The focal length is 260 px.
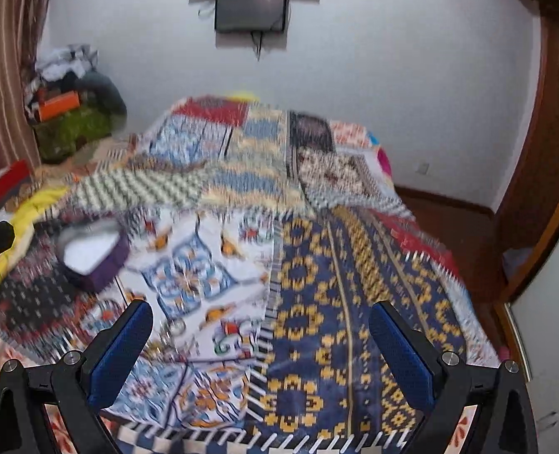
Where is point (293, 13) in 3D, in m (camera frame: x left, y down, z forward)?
(-0.111, -1.203, 1.075)

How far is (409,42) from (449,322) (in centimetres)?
161.9

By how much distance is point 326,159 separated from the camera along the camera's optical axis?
70.1cm

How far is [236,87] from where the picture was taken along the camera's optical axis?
4.543 feet

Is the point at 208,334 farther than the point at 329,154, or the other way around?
the point at 329,154

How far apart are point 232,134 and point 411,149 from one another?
133.1 cm

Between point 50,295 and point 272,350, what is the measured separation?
0.26m

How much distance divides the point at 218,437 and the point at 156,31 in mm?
1838

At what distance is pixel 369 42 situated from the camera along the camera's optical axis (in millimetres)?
1139

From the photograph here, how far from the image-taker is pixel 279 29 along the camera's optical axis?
108.6 centimetres

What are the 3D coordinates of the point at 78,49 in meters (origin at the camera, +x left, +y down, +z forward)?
(1.223, -1.143, 0.941)

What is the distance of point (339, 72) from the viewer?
50.60 inches

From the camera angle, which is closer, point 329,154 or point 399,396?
point 399,396

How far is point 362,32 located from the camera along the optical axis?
3.629 ft

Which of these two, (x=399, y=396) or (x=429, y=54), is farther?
(x=429, y=54)

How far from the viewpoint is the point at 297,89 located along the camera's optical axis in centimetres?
137.4

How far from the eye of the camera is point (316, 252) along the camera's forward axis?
0.898 ft

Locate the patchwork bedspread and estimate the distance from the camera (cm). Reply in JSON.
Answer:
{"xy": [308, 331], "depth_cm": 18.3}
